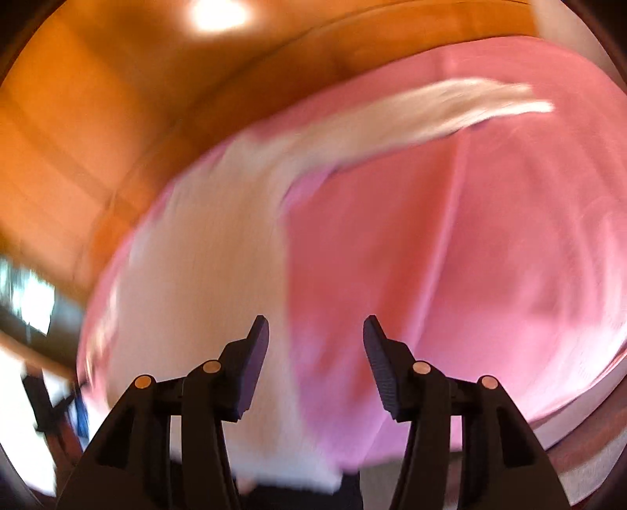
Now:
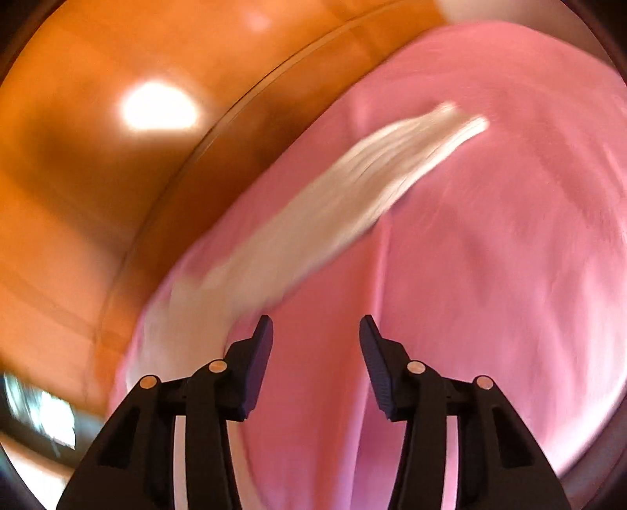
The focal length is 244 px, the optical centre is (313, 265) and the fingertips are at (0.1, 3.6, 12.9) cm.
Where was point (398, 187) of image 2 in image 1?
[477, 115]
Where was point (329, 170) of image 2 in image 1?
[415, 90]
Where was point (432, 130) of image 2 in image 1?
[510, 94]
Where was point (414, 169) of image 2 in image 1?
[492, 109]
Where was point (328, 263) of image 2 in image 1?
[410, 147]
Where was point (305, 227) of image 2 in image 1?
[388, 121]
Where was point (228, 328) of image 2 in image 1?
[284, 192]
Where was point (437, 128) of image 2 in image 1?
[513, 94]
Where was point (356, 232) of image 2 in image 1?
[438, 132]
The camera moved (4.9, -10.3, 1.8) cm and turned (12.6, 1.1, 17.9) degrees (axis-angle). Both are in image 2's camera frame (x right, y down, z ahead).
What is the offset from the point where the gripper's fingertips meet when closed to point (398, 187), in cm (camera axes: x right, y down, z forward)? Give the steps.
Match in image 1: (477, 115)
Lens distortion: too large to triangulate
Estimated depth ≈ 22.6 cm
Right of the camera ≈ 8.5 cm
Down from the camera ≈ -7.8 cm
Offset = (right, down, depth) - fingertips = (8.5, -7.8, 22.6) - (0.1, 3.6, 12.9) = (8.4, -11.4, 9.7) cm
Is that point where the fingertips would close? no
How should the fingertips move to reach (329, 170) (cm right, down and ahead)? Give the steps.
Match in image 1: (415, 90)
Lens distortion: too large to triangulate
Estimated depth ≈ 30.7 cm
Right of the camera ≈ 2.1 cm
Down from the camera ≈ -12.6 cm
Offset = (right, down, depth) - fingertips = (2.1, -12.6, 30.7) - (0.1, 3.6, 12.9) = (2.0, -16.2, 17.8) cm
Is that point where the fingertips would close? no
